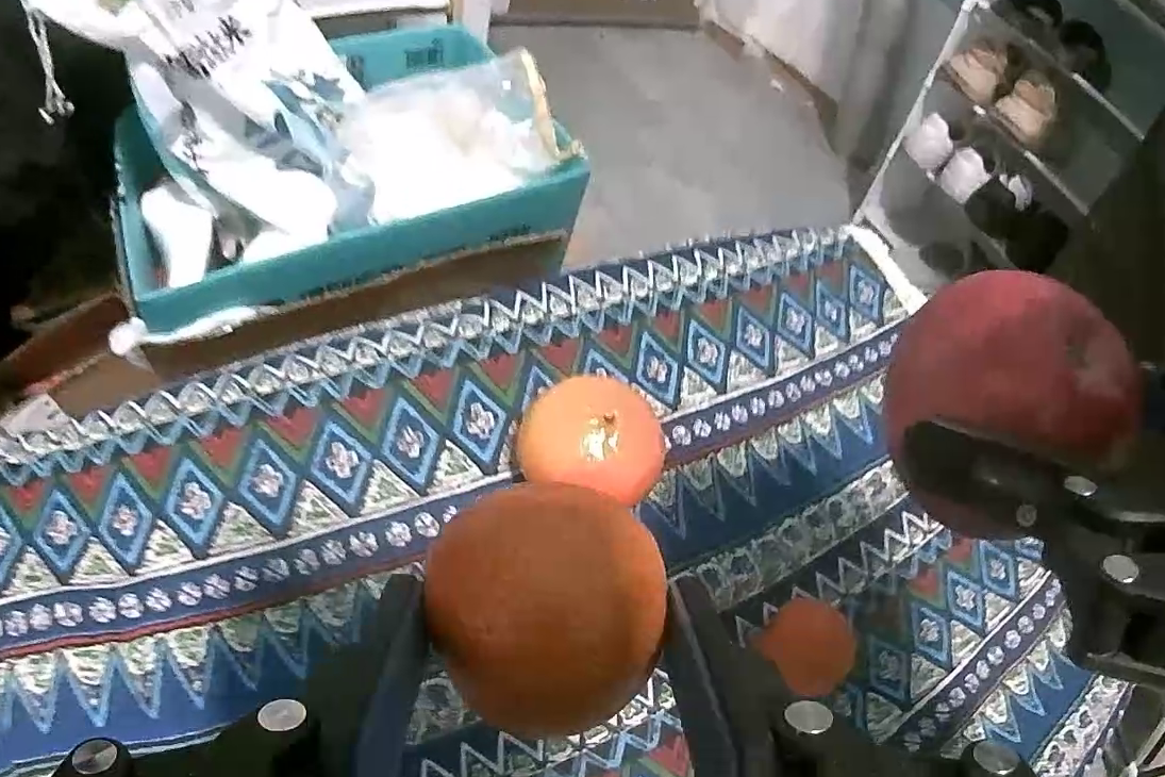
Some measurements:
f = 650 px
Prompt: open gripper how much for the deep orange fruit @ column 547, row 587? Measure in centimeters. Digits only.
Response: 4.0

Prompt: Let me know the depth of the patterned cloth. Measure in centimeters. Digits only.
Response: 24.9

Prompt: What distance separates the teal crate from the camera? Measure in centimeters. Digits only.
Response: 48.0

